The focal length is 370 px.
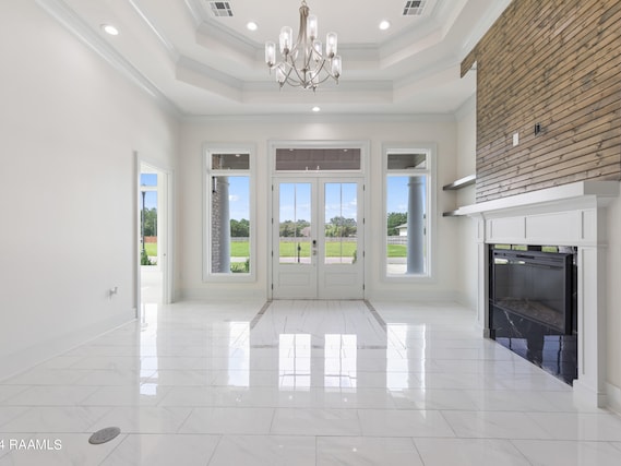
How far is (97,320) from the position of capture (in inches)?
172

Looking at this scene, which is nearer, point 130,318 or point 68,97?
point 68,97

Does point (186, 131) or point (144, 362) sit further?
point (186, 131)

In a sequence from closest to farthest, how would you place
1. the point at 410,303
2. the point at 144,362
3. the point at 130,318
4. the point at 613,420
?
the point at 613,420, the point at 144,362, the point at 130,318, the point at 410,303

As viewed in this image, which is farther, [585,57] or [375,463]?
[585,57]

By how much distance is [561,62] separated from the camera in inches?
117

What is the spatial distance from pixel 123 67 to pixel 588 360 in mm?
5831

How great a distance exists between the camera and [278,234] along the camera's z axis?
691 centimetres

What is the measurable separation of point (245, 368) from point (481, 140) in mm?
3783

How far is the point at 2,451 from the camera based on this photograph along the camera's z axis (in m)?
2.09

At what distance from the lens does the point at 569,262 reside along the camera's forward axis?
2960mm

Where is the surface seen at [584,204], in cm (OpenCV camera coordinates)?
(199, -21, 263)

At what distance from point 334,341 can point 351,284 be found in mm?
2686

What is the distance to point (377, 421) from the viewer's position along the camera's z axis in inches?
95.0

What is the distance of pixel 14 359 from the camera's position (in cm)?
318

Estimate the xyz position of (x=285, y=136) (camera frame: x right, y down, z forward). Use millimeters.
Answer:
(-465, -1788, 6834)

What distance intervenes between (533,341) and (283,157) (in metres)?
4.99

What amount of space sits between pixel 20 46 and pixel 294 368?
3.75 meters

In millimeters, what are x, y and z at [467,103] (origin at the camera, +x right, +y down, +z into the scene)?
(2609, -2154, 6054)

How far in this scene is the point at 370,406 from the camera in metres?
2.62

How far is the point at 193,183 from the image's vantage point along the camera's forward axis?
6.91m

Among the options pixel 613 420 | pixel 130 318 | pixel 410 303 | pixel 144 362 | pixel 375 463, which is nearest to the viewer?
pixel 375 463

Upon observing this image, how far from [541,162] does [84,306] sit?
4.89 meters
